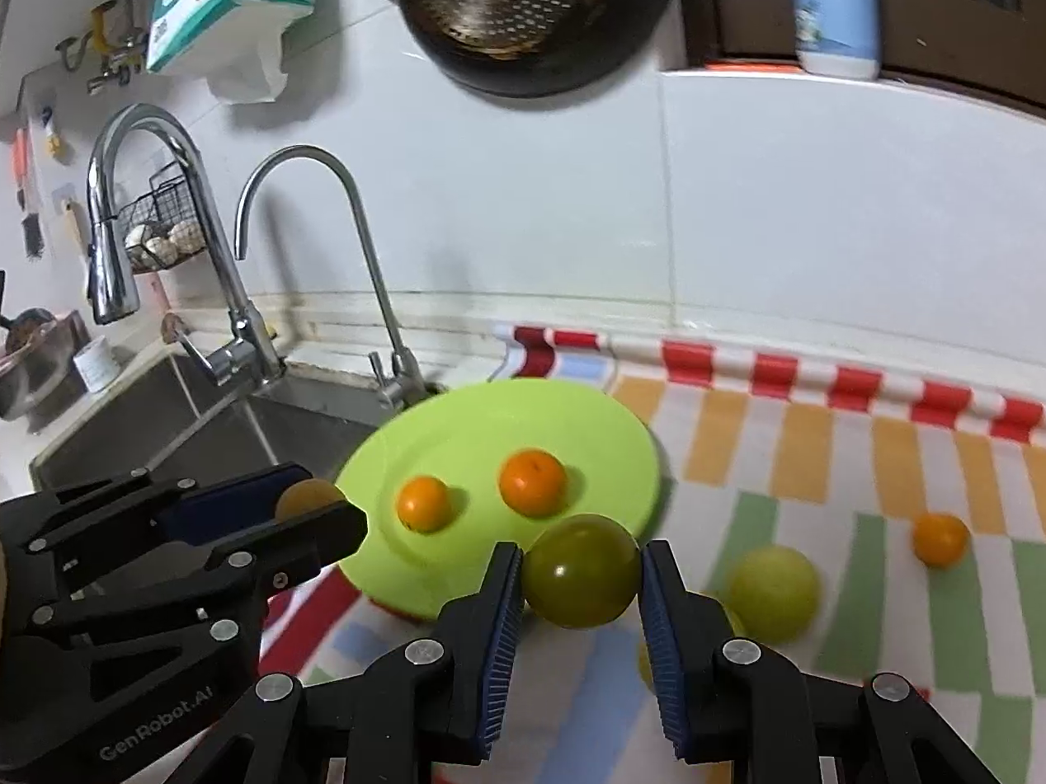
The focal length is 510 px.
The green round fruit at column 584, row 567 measures 27 mm across.
The green round fruit at column 584, row 567 has a depth from the camera of 108 mm.
The distance from the camera to the tap at column 401, row 389 is 425 mm.
